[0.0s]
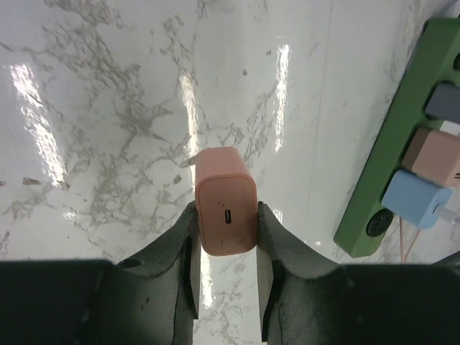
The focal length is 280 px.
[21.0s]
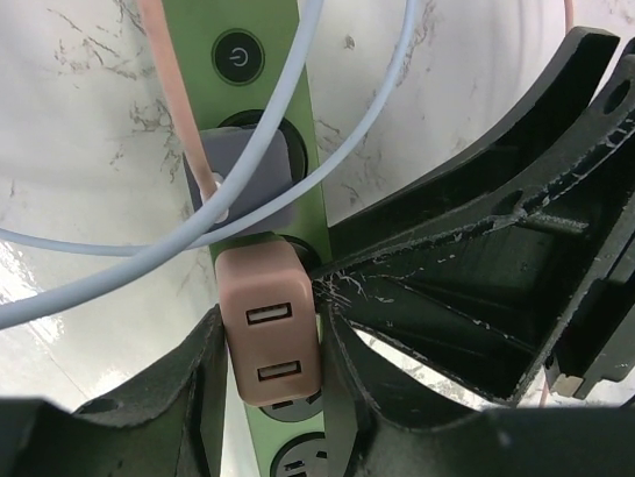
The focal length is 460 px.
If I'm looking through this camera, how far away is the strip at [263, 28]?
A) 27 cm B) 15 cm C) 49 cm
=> B
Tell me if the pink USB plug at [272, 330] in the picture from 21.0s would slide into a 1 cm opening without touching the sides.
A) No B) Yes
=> A
